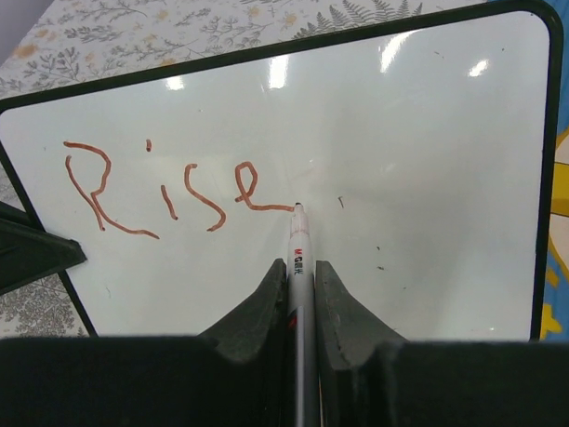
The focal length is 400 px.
Range to pixel 64,253 (cm)? Answer: 25.4 centimetres.
Range to pixel 385,254 (cm)? Answer: 22.6 centimetres.
Range to pixel 456,150 (cm)? Answer: 19.8 centimetres.
Range to pixel 166,306 (cm)? Answer: 26.5 centimetres.
